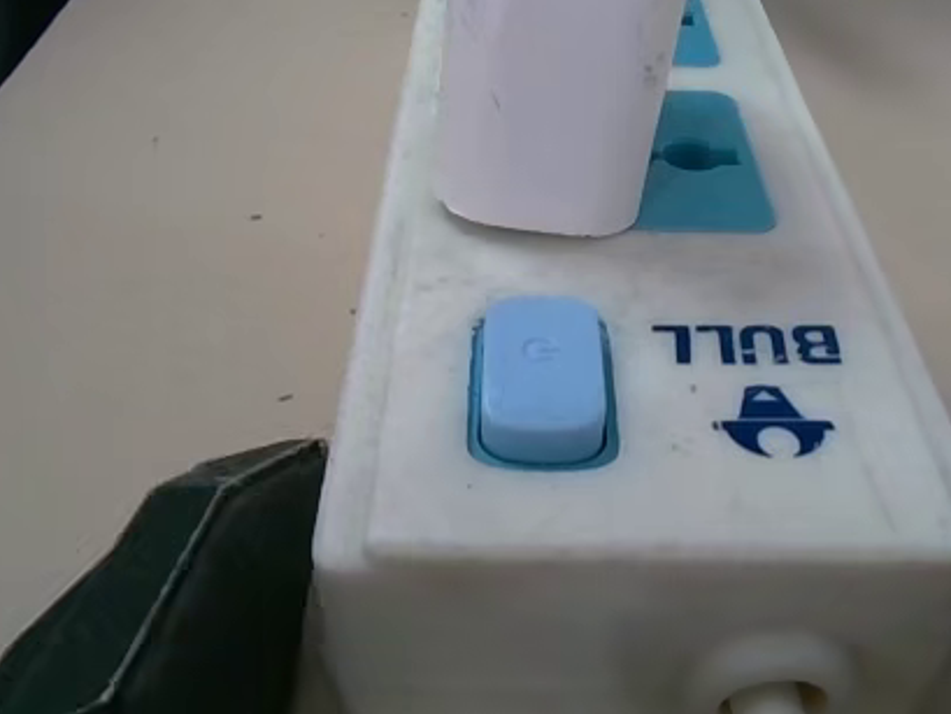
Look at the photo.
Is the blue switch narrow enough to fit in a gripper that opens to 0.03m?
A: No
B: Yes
B
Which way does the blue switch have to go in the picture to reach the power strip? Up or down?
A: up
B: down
B
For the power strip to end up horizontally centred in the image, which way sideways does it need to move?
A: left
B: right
A
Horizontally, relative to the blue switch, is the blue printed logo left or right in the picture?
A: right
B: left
A
